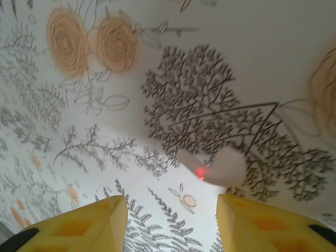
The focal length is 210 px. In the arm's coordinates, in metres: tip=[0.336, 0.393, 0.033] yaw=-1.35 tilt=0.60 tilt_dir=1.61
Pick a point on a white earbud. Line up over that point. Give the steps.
White earbud: pixel (219, 167)
Where the gripper would land: (190, 184)
Offset right in the image ≈ 0.016 m
Offset up in the image ≈ 0.018 m
Image right, in the arm's axes = (cos(yaw), sin(yaw)) = (cos(-1.35), sin(-1.35)) = (0.219, -0.976)
Image up, in the arm's axes = (-sin(yaw), cos(yaw)) = (0.976, 0.219)
Move = offset right * image right + offset up * image up = 0.016 * (0.219, -0.976) + 0.018 * (0.976, 0.219) = (0.021, -0.012) m
Target = tip + move = (0.336, 0.393) + (0.021, -0.012) = (0.357, 0.381) m
Distance to move = sqrt(0.021^2 + (-0.012)^2) = 0.024 m
Lined up to begin with (within 0.02 m)? 0.024 >= 0.02, so no
